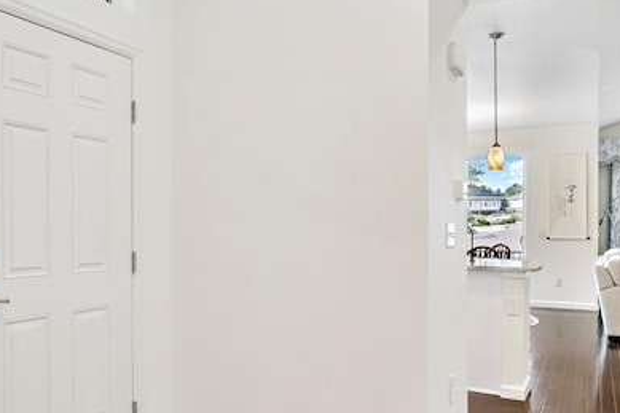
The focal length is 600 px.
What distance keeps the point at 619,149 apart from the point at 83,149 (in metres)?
9.60

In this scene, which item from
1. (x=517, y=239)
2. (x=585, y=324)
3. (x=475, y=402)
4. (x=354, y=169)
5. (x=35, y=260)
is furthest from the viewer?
(x=517, y=239)

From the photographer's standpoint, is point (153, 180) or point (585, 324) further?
point (585, 324)

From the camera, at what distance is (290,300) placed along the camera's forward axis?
295 cm

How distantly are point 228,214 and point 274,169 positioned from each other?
0.35m

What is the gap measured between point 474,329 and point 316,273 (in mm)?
1970

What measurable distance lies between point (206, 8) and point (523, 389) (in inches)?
128

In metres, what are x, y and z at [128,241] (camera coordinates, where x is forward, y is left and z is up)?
(2.92, 0.91, -0.17)

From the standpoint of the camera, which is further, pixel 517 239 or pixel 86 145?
pixel 517 239

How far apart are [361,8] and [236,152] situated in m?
0.91

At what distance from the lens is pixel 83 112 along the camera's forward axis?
104 inches

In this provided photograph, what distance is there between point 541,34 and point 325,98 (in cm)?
297

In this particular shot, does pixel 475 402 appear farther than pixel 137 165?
Yes

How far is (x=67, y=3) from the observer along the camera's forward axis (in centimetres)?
258

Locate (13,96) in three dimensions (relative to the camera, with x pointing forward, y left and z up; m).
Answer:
(2.31, 1.19, 0.45)

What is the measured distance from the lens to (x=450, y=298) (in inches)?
120

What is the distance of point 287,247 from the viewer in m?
2.97

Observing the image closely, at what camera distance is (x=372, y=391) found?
2755 millimetres

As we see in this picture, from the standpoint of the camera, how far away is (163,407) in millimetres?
3147

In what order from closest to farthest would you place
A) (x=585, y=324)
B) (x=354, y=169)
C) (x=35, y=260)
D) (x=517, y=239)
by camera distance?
(x=35, y=260)
(x=354, y=169)
(x=585, y=324)
(x=517, y=239)

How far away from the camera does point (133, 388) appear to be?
2913 mm

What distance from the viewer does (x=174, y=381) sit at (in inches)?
127

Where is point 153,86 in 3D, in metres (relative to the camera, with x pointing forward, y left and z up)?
(3.14, 0.83, 0.64)
